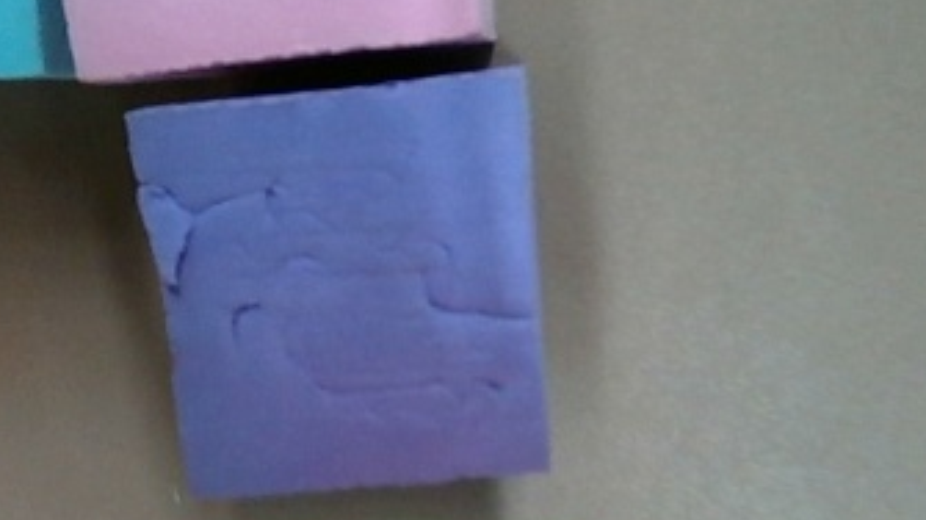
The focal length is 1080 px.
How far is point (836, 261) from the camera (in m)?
0.212
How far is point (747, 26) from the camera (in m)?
0.201
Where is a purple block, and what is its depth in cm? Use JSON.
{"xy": [338, 230], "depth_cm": 15.6}
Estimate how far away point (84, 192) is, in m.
0.216
